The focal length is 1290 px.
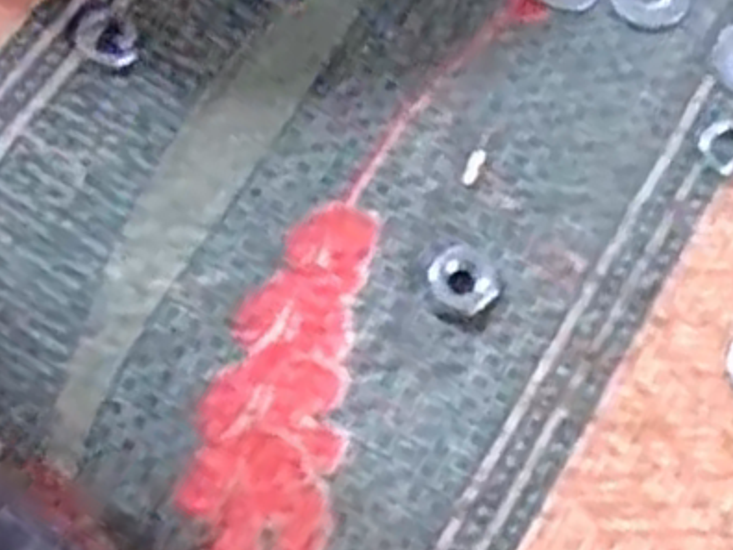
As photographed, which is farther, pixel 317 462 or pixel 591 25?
pixel 591 25

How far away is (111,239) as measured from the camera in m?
0.258

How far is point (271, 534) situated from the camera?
0.252 meters

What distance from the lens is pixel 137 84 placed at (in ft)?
0.887

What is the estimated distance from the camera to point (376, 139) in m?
0.271

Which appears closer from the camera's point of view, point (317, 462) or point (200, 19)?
point (317, 462)

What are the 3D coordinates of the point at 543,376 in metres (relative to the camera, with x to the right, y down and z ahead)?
(0.035, 0.020, 0.256)

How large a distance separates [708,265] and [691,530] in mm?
55

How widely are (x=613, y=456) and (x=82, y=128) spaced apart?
124 mm

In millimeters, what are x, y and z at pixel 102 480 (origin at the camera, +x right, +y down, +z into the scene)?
(-52, 41, 261)

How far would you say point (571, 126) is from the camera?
272mm

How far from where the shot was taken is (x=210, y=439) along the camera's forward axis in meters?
0.253

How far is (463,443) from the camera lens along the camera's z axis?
251mm

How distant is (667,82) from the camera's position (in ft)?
0.898

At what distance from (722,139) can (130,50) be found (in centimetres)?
12.6

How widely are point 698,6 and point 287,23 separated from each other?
8.9cm

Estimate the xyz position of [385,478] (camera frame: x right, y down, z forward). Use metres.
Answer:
(0.004, 0.039, 0.248)

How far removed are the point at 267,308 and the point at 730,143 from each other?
10.3 cm

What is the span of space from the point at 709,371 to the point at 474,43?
85 mm

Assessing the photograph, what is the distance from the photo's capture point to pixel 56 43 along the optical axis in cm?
27.0

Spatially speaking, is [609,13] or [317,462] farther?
[609,13]
